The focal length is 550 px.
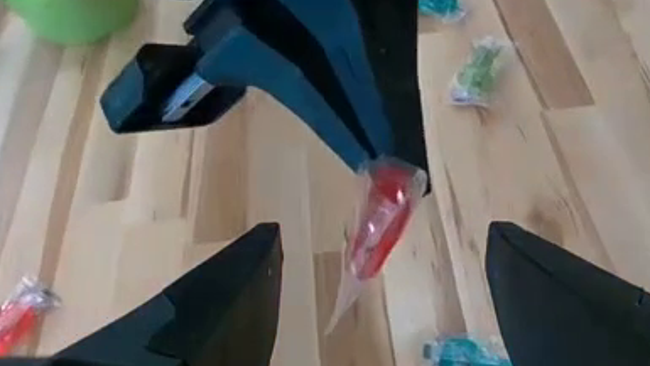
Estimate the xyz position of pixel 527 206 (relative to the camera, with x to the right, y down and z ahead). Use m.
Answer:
(0.135, 0.016, 0.362)

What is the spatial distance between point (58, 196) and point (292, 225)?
7.27 inches

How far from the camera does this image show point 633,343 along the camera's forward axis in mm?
62

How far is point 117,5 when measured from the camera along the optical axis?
0.505m

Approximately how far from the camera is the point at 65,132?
45.5cm

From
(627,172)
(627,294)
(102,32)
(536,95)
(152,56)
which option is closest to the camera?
(627,294)

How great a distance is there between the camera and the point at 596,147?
0.379 m

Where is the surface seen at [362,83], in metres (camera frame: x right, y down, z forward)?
(0.011, -0.030, 0.163)

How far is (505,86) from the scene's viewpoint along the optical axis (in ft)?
1.380

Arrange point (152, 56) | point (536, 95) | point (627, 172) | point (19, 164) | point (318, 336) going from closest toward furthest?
point (152, 56) < point (318, 336) < point (627, 172) < point (536, 95) < point (19, 164)

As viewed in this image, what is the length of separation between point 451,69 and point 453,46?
1.08 inches

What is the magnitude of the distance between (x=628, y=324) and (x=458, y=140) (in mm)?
343

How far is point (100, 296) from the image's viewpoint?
0.369 m

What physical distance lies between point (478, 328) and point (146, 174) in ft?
0.860

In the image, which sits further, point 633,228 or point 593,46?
point 593,46

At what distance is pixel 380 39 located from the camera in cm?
16.7

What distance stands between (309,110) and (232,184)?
239mm

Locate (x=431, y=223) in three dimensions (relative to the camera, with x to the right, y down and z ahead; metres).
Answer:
(0.071, 0.027, 0.366)

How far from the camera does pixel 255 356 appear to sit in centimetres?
8.7

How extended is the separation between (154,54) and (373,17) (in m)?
0.088

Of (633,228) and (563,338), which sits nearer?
(563,338)

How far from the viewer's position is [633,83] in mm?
405

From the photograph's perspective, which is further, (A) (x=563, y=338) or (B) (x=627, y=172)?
(B) (x=627, y=172)
